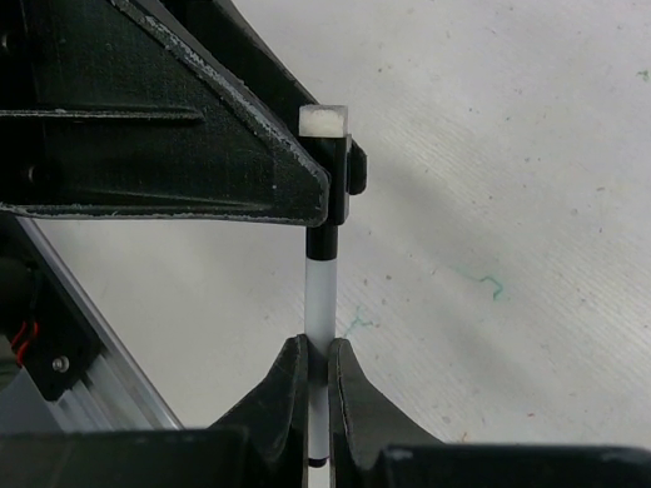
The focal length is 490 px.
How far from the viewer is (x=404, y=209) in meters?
0.326

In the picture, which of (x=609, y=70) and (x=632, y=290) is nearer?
(x=632, y=290)

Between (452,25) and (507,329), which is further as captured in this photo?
(452,25)

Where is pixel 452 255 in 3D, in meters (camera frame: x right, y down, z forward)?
(0.080, 0.008, 0.309)

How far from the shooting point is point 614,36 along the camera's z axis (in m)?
0.296

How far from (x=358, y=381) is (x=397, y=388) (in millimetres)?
214

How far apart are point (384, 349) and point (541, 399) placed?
0.315ft

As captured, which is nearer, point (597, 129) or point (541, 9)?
point (597, 129)

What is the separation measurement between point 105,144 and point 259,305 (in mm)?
243

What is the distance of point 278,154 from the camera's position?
113mm

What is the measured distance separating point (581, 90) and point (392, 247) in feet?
0.480

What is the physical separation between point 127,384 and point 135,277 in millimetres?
87

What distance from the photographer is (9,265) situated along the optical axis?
0.405m

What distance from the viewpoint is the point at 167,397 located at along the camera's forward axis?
371 millimetres

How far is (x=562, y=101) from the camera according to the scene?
30.0 cm

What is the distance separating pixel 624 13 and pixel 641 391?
0.716 ft

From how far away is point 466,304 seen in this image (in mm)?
301

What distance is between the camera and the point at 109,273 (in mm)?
413

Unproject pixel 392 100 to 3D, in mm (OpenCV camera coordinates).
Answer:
(46, -98, 342)

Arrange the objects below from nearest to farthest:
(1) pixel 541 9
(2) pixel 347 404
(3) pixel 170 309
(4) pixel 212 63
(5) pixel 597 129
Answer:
1. (2) pixel 347 404
2. (4) pixel 212 63
3. (5) pixel 597 129
4. (1) pixel 541 9
5. (3) pixel 170 309

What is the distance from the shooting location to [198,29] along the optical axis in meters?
0.146

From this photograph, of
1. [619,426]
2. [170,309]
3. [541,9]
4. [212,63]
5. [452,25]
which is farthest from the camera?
[170,309]

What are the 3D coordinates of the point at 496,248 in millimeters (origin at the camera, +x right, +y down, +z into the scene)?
(104, 3, 300)
